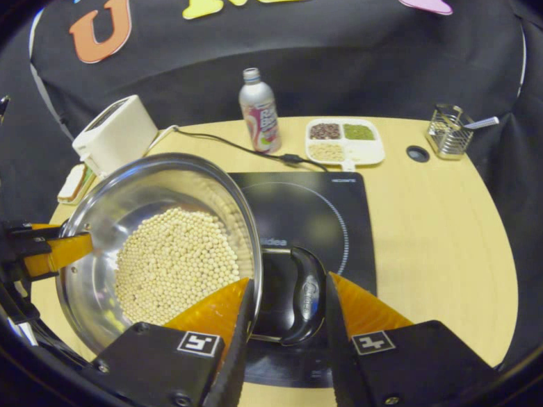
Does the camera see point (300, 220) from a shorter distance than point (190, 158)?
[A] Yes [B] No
B
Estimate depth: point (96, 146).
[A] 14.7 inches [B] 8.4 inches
A
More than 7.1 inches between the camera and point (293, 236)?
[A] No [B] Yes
B
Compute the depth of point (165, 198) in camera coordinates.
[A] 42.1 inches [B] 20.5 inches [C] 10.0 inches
C
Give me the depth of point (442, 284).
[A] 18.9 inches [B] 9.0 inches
B
